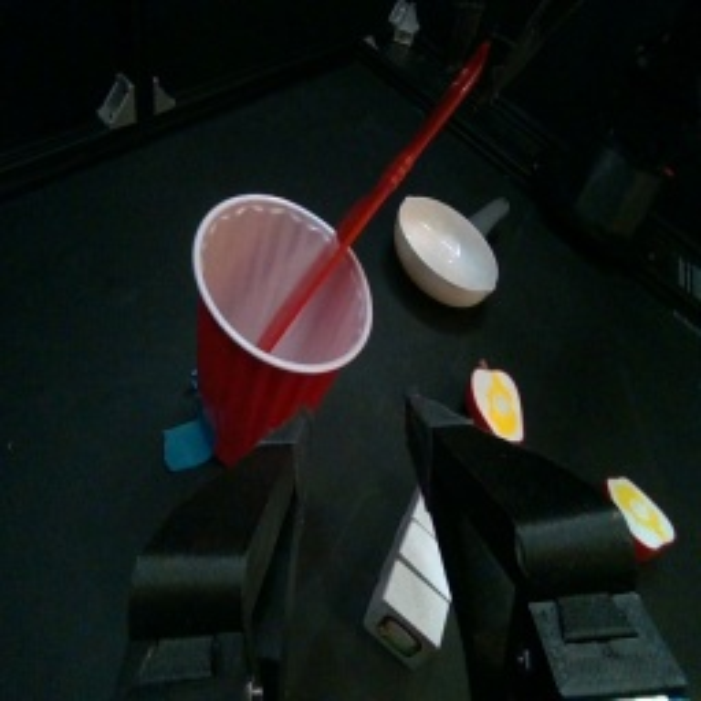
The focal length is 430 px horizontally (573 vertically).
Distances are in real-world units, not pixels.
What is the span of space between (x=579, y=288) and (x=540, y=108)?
513 millimetres

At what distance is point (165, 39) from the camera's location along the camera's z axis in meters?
0.44

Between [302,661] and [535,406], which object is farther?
[535,406]

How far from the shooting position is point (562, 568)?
0.234ft

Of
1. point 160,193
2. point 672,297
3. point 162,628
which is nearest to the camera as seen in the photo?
point 162,628

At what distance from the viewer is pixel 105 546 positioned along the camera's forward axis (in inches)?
9.30

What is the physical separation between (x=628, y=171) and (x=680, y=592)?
530 millimetres

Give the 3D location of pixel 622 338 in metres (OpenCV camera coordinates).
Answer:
(0.375, -0.016, 0.588)

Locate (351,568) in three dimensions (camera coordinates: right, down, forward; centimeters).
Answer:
(0.0, 10.6, 28.1)

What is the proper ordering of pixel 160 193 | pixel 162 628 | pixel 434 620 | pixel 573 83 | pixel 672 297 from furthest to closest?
pixel 573 83 → pixel 672 297 → pixel 160 193 → pixel 434 620 → pixel 162 628

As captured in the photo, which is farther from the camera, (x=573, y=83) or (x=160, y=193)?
(x=573, y=83)

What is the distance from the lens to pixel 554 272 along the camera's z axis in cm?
62.0

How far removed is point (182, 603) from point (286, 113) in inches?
23.65

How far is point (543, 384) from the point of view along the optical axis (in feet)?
1.54

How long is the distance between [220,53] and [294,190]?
0.17 m

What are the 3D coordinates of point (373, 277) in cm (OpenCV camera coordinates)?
(2.4, -6.1, 46.2)

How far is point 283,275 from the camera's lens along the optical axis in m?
0.28

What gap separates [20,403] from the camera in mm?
261

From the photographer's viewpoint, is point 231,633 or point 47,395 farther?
point 47,395

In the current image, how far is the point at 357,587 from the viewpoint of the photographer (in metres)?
0.28

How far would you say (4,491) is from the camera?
9.19 inches

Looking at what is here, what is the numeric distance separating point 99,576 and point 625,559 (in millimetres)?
248

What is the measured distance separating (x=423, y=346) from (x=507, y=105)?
751 millimetres
